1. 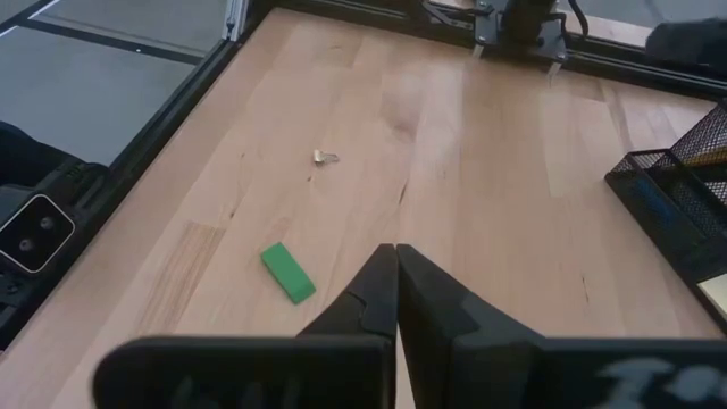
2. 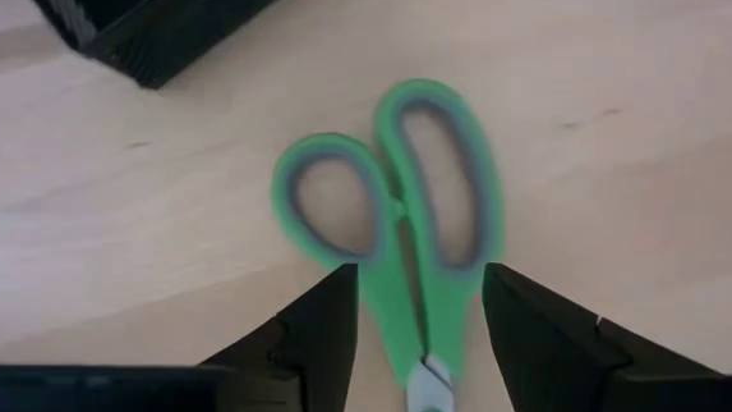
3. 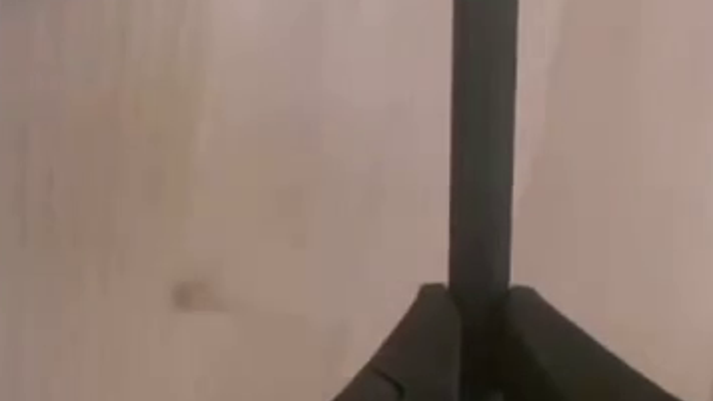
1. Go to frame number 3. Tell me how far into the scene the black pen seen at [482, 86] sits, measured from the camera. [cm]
Roughly 9.6 cm
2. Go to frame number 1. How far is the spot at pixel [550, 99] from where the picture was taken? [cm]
Roughly 46.3 cm
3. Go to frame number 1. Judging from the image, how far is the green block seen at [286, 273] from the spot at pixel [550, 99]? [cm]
Roughly 39.2 cm
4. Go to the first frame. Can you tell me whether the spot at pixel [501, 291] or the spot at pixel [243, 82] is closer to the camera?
The spot at pixel [501, 291]
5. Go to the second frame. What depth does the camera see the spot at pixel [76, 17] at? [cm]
Roughly 11.4 cm
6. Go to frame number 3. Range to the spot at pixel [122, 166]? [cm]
Roughly 16.5 cm
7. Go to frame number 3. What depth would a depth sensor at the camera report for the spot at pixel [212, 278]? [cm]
Roughly 17.5 cm
